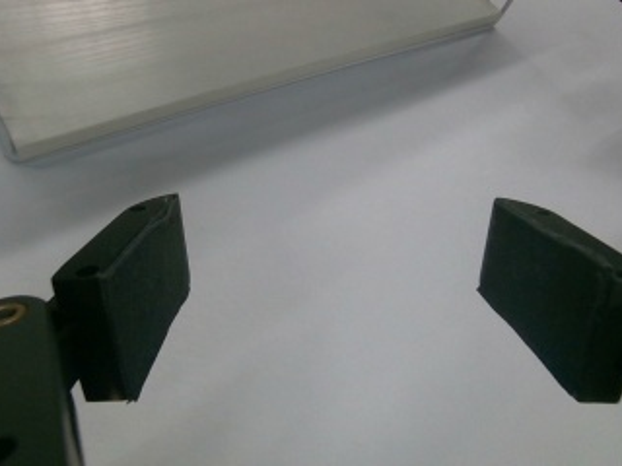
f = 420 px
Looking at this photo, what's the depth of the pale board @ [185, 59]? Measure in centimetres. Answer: 25 centimetres
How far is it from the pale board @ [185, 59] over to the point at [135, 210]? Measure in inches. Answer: 7 inches
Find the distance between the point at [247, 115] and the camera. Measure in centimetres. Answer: 26 centimetres
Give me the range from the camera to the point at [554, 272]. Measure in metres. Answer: 0.08 metres
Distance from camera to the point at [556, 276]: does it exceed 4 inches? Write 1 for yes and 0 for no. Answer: 0
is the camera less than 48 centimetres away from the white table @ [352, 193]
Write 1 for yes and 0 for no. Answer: 1
